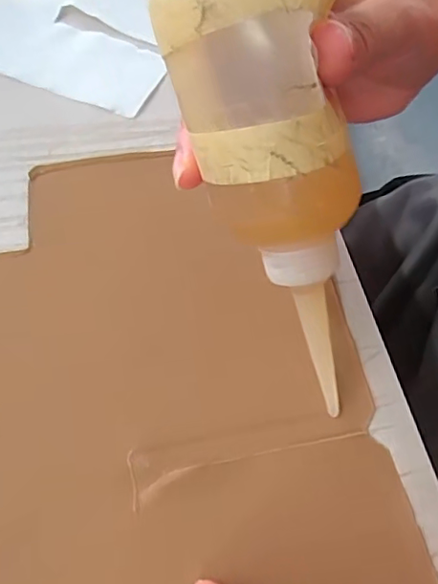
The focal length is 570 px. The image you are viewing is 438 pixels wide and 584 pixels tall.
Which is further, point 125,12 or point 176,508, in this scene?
point 125,12

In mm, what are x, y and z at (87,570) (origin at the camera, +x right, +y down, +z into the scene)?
(-48, 100, 222)

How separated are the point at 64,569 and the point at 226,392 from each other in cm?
8.9

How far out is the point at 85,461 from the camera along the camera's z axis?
0.24 m

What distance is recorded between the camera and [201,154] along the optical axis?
19.1 centimetres

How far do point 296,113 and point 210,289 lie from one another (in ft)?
0.38

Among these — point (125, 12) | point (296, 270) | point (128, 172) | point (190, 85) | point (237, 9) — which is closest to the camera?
point (237, 9)

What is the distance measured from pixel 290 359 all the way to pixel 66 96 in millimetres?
210

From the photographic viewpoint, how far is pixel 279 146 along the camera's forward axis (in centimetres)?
17.5

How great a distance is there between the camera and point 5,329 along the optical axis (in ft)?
0.85

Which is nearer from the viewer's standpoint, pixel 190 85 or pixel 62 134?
pixel 190 85

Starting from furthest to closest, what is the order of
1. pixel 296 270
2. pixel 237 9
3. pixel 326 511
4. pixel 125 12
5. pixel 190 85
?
1. pixel 125 12
2. pixel 326 511
3. pixel 296 270
4. pixel 190 85
5. pixel 237 9

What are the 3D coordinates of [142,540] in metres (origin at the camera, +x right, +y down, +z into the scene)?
(-0.029, 0.092, 0.228)

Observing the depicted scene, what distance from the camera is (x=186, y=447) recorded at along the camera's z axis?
24.4cm

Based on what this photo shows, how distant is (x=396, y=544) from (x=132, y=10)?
1.148ft

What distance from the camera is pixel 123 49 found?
0.36 meters

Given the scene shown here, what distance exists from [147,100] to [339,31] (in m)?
0.19

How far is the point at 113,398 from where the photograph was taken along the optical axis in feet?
0.82

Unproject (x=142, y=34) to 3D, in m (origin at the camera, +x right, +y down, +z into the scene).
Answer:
(-0.051, -0.173, 0.367)

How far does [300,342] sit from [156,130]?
154mm

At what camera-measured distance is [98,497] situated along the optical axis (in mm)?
233

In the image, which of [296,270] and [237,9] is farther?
[296,270]

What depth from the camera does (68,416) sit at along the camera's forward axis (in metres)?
0.24
